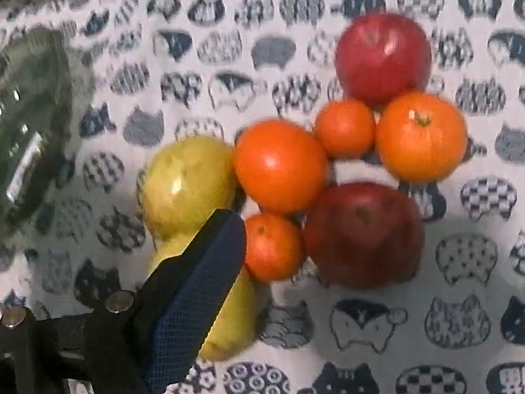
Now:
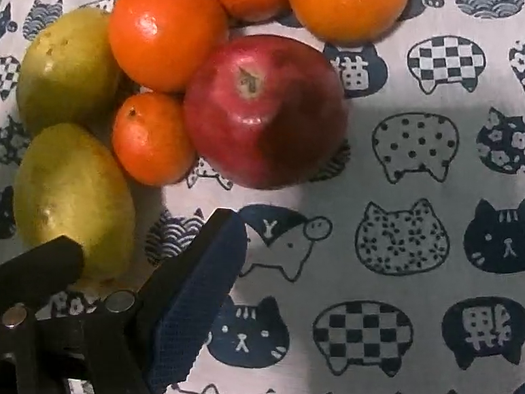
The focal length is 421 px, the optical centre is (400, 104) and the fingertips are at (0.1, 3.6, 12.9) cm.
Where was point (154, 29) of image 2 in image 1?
[279, 167]
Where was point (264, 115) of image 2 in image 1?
[375, 241]
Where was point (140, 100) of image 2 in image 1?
[265, 220]
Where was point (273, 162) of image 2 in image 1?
[377, 272]
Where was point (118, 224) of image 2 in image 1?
[245, 312]
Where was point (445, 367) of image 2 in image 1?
out of view
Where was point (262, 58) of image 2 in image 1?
[374, 201]
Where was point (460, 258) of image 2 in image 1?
[497, 335]
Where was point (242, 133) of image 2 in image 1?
[357, 253]
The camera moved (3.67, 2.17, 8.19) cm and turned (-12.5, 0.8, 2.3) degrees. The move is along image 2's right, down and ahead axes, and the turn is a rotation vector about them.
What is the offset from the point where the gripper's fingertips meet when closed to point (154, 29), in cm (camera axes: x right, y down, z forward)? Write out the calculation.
In image 1: (279, 167)
Lens distortion: too large to triangulate
Estimated depth ≈ 16.3 cm
Right of the camera ≈ -11.0 cm
Down from the camera ≈ -3.4 cm
Offset = (right, down, depth) - fingertips = (-11.0, -3.4, 16.3) - (0.1, 3.6, 12.9) = (-11.1, -7.0, 3.4) cm
Would closing now pinch that exact spot? no
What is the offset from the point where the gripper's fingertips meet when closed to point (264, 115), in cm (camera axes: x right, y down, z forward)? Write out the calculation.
In image 1: (375, 241)
Lens distortion: small
With the camera's turn undone = (375, 241) rotated by (12.5, -0.8, -2.3) degrees = (374, 146)
Parallax in x = 374 - 264 = 110 px
Pixels from centre = 374 - 400 = -26 px
Depth = (focal length · move right - pixels from centre · move ahead) / parallax = (421 · 3.67 - (-26) · 8.19) / 110 = (1545.07 - (-212.94)) / 110 = 1758.01 / 110 = 16.0 cm
Right of the camera = (x - centre x) · depth / focal length = (264 - 400) · 16.0 / 421 = -5.2 cm
Down from the camera = (y - centre y) · depth / focal length = (115 - 104) · 16.0 / 421 = 0.4 cm
Offset = (right, down, depth) - fingertips = (-5.2, 0.4, 16.0) - (0.1, 3.6, 12.9) = (-5.3, -3.2, 3.1) cm
Would closing now pinch that exact spot? no
